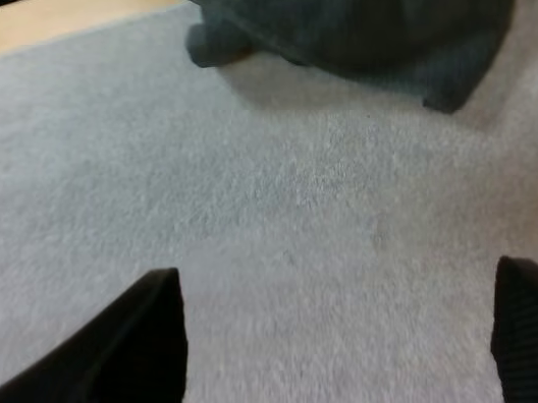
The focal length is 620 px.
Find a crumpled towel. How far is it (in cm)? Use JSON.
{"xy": [368, 0], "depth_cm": 44.3}
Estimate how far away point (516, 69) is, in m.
0.45
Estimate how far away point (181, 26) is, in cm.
56.0
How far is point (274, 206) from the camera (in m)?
0.46
